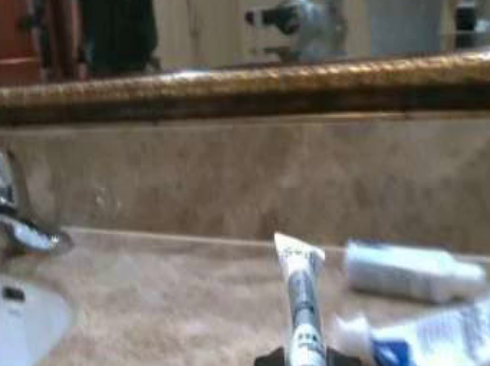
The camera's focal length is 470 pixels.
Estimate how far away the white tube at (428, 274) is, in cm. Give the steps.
Physical span ~ 13.6 cm
Endpoints: (345, 266), (484, 281)
Span in pixels = sqrt((484 - 345)**2 + (281 - 266)**2) = 140 px
Distance from the camera = focal length * physical span / span in pixels = 470 * 13.6 / 140 = 45.7 cm
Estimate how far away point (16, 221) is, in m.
0.66
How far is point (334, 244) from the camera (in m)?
0.61
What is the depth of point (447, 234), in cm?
55.4
